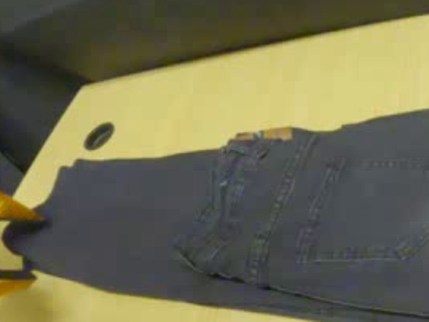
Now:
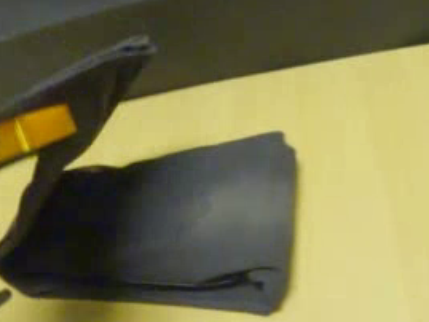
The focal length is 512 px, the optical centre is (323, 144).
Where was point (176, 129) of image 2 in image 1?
[388, 76]
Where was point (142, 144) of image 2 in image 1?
[349, 96]
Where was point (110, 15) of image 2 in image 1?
out of view
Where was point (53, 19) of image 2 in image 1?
out of view
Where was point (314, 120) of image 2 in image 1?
out of view
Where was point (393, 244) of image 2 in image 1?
out of view
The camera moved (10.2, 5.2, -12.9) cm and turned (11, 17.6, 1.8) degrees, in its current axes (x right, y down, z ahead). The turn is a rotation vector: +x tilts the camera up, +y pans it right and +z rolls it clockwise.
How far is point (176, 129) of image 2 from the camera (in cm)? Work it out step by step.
Match in image 1: (388, 76)
Lens distortion: too large to triangulate
Estimated depth ≈ 69.7 cm
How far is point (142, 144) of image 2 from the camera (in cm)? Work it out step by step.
Match in image 1: (349, 96)
Lens distortion: too large to triangulate
Estimated depth ≈ 68.3 cm
